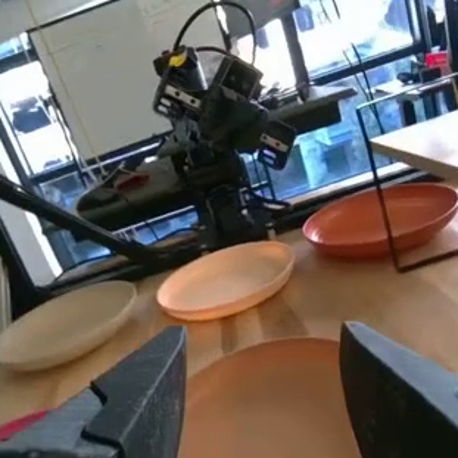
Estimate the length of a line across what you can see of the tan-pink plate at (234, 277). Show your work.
Real size ≈ 18.3 cm
Edges: (162, 306), (294, 257)
Size in the image = √((294 - 162)² + (306 - 257)²) = 141 px
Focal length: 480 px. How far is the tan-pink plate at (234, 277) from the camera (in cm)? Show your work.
Depth = focal length · real size / size in the image = 480 · 18.3 / 141 = 62.3 cm
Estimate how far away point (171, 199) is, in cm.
107.5
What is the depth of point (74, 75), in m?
2.66
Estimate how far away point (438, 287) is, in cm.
46.5
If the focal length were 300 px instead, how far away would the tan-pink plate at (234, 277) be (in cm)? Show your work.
Depth = focal length · real size / size in the image = 300 · 18.3 / 141 = 38.9 cm
